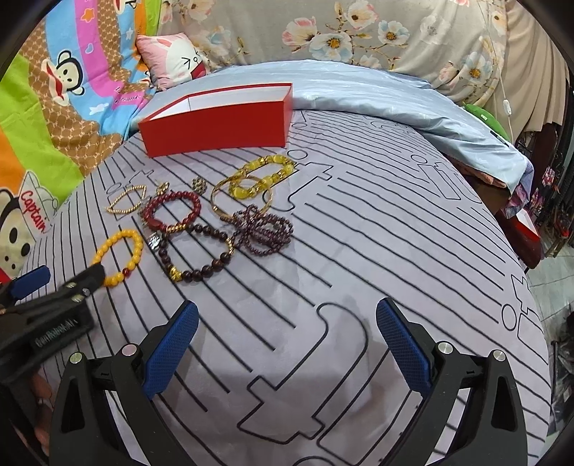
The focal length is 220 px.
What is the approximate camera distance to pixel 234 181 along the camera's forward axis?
0.221 m

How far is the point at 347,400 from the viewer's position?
94 mm

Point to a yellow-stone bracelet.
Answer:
(264, 176)

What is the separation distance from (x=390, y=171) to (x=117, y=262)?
0.307 meters

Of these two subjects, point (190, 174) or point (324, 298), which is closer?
point (324, 298)

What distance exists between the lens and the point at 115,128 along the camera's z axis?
0.377 m

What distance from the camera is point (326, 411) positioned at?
0.090 meters

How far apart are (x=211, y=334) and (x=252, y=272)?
5.2cm

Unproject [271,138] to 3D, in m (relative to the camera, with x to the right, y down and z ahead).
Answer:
(-0.022, -0.136, 0.271)

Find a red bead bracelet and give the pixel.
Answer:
[172,212]

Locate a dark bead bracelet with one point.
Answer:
[197,256]

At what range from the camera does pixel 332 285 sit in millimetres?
145

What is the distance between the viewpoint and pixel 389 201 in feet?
0.655

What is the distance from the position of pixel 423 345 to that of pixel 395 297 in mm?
70

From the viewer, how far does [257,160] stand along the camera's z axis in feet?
0.799

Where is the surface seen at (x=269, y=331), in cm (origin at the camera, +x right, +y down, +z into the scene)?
(-1.1, 5.4, 12.5)

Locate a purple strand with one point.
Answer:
(264, 231)

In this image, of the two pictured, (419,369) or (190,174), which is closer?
(419,369)

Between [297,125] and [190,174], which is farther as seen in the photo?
[297,125]

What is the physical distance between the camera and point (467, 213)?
0.188 m

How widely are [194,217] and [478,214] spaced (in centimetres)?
30.6
